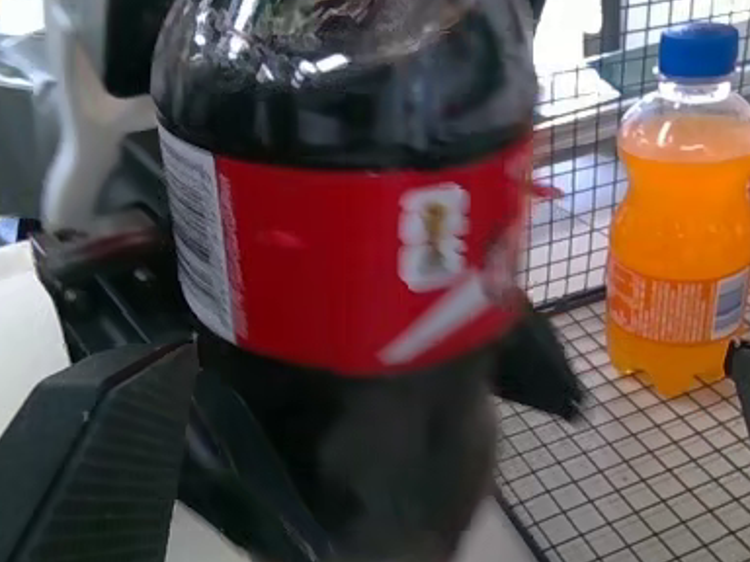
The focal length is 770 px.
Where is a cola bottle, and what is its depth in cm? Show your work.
Pixel: (336, 340)
Edges: (170, 206), (524, 206)
Apparent size = 524 − 170 = 354 px
Actual size ≈ 5.6 cm
Depth = focal length × actual size ÷ apparent size = 770 × 5.6 ÷ 354 = 12.2 cm
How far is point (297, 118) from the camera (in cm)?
10.5
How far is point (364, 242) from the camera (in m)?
0.11
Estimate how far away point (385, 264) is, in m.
0.11
